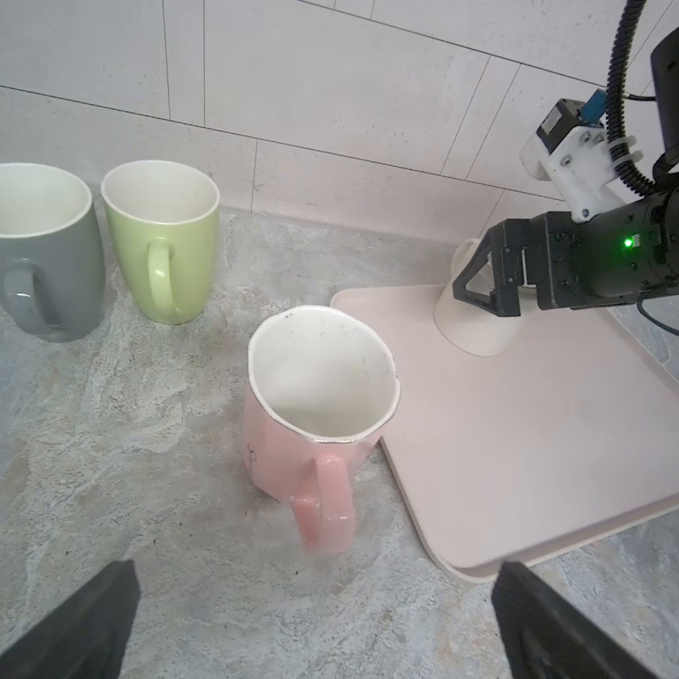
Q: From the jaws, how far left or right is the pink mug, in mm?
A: Roughly 8 mm to the left for the pink mug.
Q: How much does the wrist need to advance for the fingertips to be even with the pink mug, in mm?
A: Roughly 82 mm.
